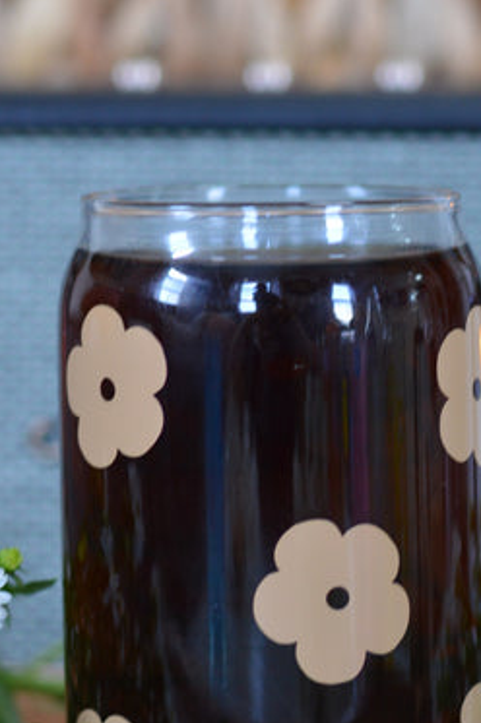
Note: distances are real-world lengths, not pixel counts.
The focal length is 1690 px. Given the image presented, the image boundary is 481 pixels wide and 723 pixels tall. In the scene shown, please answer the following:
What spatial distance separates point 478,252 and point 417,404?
0.72 feet

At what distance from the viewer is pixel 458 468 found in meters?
0.37

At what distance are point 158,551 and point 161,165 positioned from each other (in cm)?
23

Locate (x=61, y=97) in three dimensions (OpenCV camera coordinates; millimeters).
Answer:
(-60, -89, 569)

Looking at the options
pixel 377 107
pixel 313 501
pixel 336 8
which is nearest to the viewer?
pixel 313 501

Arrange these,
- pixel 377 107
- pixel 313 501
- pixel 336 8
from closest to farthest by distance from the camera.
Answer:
pixel 313 501 → pixel 377 107 → pixel 336 8

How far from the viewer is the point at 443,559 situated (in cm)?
37

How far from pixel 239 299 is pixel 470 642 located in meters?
0.10

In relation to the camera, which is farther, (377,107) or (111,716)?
(377,107)

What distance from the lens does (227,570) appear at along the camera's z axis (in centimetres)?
35

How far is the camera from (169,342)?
1.16 ft

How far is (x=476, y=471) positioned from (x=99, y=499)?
84mm

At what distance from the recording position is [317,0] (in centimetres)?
69

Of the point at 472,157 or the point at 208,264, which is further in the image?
the point at 472,157

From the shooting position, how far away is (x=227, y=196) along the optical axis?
425mm

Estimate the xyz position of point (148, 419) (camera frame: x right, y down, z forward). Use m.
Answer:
(-0.02, 0.01, 0.36)

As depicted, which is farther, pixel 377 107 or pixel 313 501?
pixel 377 107

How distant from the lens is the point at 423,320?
360 mm

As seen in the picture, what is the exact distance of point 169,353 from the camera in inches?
14.0

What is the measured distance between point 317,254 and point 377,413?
0.04 m

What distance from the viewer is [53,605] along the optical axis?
592 mm

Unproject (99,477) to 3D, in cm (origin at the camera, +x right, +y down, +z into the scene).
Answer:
(-3, 3, 37)

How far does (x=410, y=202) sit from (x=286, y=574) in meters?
0.09
